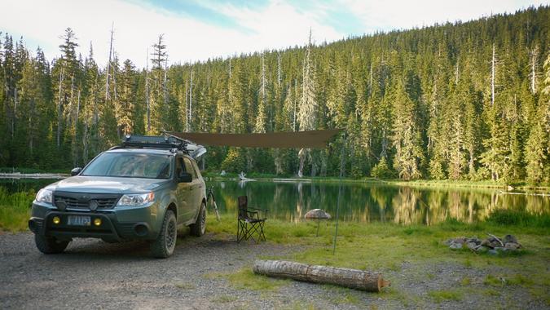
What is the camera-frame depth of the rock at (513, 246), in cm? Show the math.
Edges: (504, 246), (521, 246)
Actual size across the line of sight ≈ 35.5 cm
Apparent size = 521 - 504 = 17 px
Focal length ≈ 440 px
Depth = focal length × actual size / apparent size = 440 × 35.5 / 17 = 918.8 cm
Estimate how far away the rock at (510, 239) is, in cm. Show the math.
Edges: (502, 240), (517, 240)
Actual size across the line of sight ≈ 33.3 cm
Apparent size = 517 - 502 = 15 px
Depth = focal length × actual size / apparent size = 440 × 33.3 / 15 = 976.8 cm
